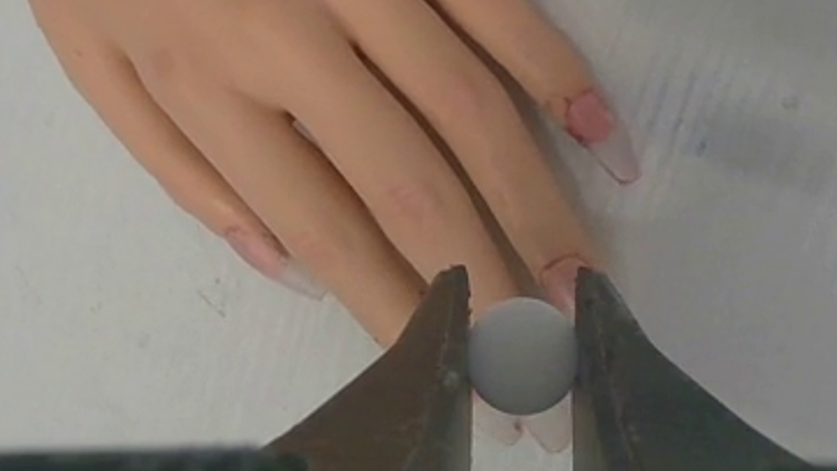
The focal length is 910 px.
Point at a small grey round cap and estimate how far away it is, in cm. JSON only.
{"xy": [520, 353], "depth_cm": 12.3}
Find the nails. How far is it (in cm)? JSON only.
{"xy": [601, 135], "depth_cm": 17.6}
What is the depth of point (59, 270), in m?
0.227
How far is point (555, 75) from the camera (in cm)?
17.2
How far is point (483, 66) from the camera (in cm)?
17.3
